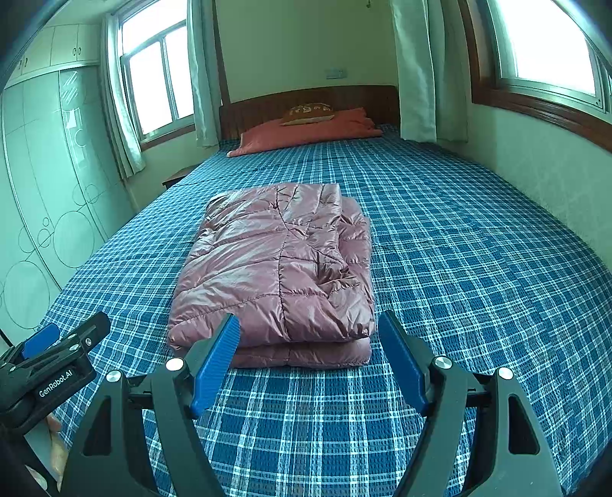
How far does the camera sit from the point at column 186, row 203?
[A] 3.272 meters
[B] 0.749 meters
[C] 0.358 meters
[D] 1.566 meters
B
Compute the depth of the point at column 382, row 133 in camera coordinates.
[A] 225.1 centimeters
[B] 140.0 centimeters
B
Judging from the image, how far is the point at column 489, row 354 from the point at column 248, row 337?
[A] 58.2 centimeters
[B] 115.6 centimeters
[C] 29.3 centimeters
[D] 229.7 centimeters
C
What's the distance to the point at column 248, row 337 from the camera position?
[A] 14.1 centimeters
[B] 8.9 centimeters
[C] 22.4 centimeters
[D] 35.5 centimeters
C
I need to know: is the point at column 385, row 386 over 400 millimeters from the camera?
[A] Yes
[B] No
B
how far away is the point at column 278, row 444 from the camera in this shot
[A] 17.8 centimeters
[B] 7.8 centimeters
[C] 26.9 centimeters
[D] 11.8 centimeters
A
